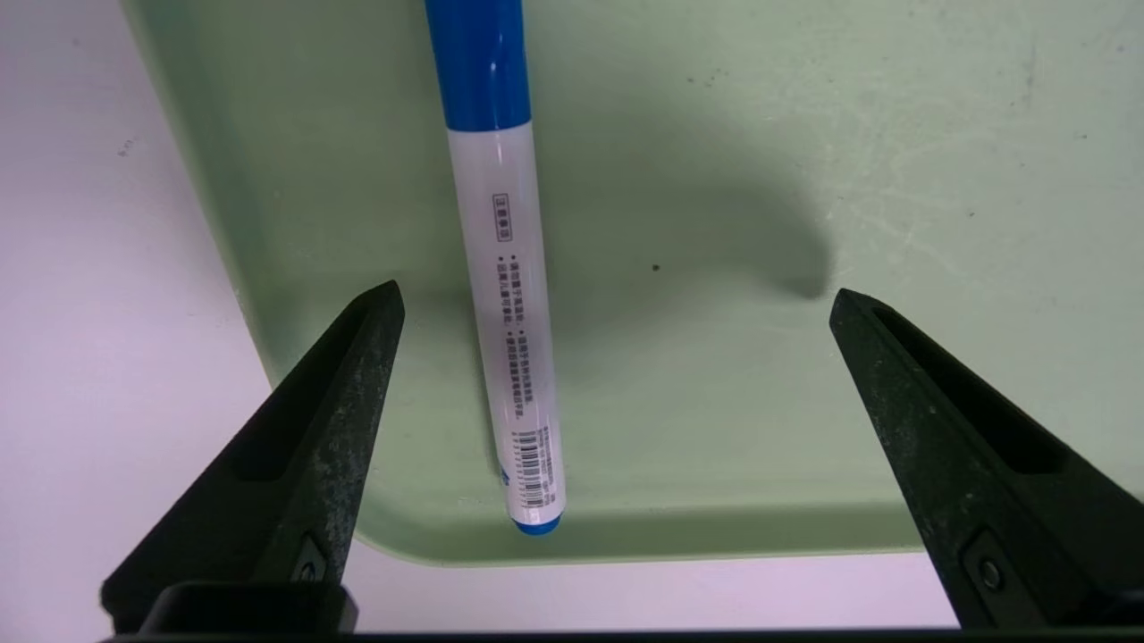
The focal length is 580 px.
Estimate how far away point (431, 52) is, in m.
0.11
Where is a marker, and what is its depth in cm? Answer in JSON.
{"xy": [475, 25], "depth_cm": 9.2}
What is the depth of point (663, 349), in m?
0.14
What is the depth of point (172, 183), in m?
0.12
